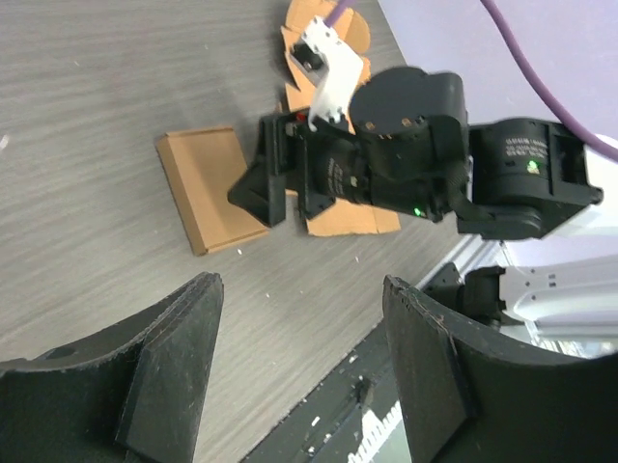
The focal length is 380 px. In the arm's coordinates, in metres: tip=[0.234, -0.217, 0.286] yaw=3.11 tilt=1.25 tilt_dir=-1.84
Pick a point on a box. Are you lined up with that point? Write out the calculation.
Box: at (203, 161)
Going straight down, the gripper lands at: (136, 320)
Error right in the picture ≈ 0.042 m
Error up in the picture ≈ 0.168 m
Picture right, in the arm's axes = (cos(yaw), sin(yaw)) = (cos(3.11), sin(3.11)) = (-1.000, 0.032)
Picture up, in the arm's axes = (-sin(yaw), cos(yaw)) = (-0.032, -1.000)
Move = error right × picture right + error up × picture up = 0.042 × (-1.000, 0.032) + 0.168 × (-0.032, -1.000) = (-0.047, -0.167) m
Target = tip + move = (0.234, -0.217) + (-0.047, -0.167) = (0.187, -0.384) m
Length of the move = √((-0.047)² + (-0.167)²) = 0.173 m
Lined up (within 0.02 m)? 0.173 ≥ 0.02, so no
